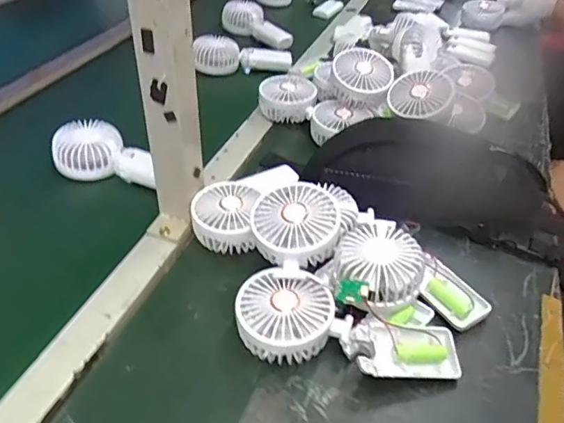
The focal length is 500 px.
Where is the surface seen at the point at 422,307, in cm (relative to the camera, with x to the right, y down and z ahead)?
(13.7, 9.4, 48.5)

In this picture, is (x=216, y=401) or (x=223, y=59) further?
(x=223, y=59)

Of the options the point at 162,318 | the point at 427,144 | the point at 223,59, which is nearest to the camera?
the point at 162,318

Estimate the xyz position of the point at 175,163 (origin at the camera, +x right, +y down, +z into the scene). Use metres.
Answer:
(-0.111, -0.050, 0.517)

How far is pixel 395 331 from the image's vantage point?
0.440 meters

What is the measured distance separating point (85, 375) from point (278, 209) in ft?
0.745

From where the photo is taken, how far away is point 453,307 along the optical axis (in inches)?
19.22

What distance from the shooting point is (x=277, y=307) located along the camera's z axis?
17.42 inches

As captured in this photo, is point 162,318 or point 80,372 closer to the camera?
point 80,372

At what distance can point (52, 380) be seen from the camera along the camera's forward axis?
1.372 feet

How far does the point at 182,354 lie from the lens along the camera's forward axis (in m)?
0.454

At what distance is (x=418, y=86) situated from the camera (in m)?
0.669

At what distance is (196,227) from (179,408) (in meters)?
0.192

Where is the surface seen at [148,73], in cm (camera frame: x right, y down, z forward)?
(-12.4, -12.9, 46.4)

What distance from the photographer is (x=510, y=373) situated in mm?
439

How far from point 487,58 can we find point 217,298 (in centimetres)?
69.9

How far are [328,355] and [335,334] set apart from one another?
0.92 inches

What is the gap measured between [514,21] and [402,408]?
0.940 metres

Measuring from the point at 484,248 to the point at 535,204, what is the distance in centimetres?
7.9

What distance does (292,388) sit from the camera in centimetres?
43.0

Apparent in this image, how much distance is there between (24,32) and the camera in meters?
1.243

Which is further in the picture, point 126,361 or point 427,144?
point 427,144

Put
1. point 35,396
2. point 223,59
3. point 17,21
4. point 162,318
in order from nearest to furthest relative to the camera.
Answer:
point 35,396 → point 162,318 → point 223,59 → point 17,21
